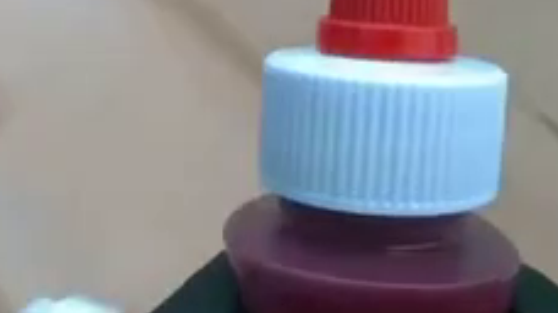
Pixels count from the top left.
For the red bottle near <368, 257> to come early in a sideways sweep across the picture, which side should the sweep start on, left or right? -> right
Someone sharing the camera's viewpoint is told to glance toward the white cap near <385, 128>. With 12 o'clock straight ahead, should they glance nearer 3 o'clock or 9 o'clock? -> 3 o'clock
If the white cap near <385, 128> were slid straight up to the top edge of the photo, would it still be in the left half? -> no
